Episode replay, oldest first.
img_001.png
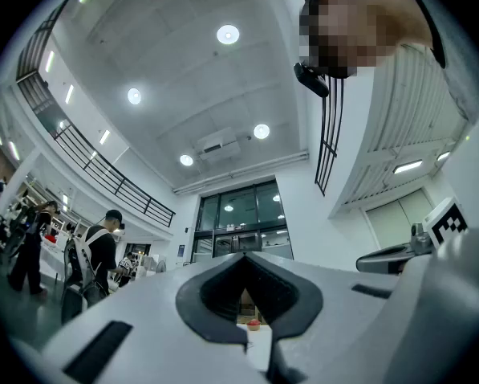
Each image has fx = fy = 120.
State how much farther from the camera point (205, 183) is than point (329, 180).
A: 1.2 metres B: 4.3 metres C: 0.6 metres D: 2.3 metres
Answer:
D
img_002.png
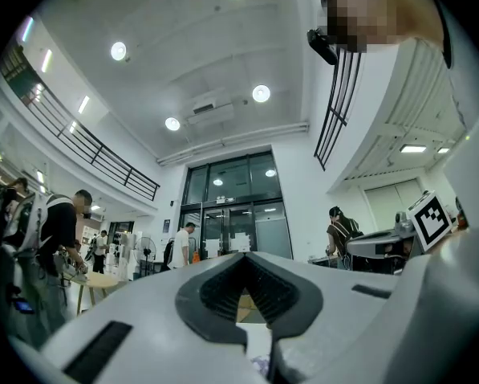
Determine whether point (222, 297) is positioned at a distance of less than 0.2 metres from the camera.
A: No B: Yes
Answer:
B
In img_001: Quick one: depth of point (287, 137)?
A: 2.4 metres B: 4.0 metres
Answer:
B
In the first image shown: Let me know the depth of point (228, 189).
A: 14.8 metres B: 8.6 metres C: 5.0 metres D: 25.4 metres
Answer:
C
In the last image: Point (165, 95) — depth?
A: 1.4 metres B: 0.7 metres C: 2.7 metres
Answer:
C
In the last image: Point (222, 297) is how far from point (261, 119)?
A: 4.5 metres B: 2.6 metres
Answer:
A
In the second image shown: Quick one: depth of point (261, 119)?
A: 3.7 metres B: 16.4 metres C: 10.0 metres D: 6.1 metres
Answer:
A
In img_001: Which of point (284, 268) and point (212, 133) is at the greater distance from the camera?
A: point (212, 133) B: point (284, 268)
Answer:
A
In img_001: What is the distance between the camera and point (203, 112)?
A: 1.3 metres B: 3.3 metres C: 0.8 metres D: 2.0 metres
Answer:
B
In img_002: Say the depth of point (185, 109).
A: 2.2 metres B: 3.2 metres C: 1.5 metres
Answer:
B
